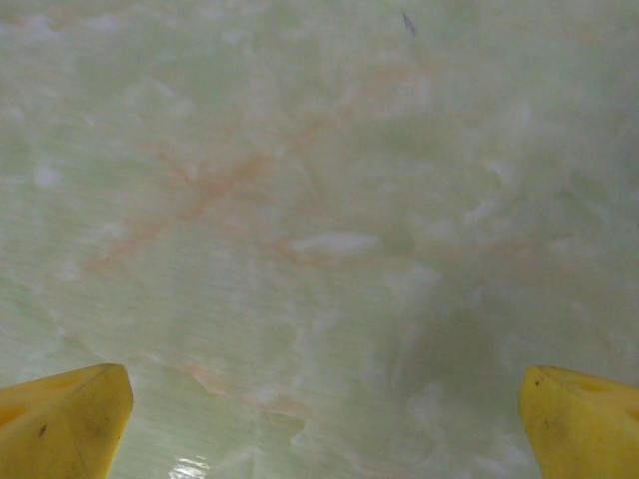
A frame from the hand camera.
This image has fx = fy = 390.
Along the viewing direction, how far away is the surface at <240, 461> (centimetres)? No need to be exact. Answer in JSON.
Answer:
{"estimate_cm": 13}
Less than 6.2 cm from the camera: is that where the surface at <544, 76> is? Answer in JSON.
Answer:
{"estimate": false}
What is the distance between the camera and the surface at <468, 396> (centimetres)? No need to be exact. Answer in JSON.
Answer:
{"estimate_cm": 13}
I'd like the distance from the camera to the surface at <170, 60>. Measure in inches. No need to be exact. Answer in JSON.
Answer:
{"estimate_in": 6}
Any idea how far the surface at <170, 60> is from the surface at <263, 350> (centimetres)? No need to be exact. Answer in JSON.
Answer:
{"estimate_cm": 11}
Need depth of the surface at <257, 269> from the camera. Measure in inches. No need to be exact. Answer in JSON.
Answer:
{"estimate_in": 5}
